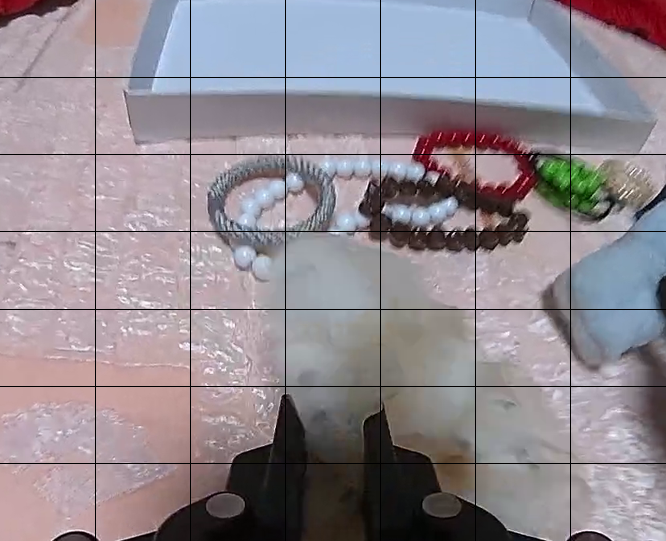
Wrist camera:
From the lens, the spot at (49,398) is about 0.16 m away.
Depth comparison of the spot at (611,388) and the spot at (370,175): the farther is the spot at (370,175).
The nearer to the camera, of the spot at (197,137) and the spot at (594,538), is the spot at (594,538).
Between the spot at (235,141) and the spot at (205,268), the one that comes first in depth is the spot at (205,268).
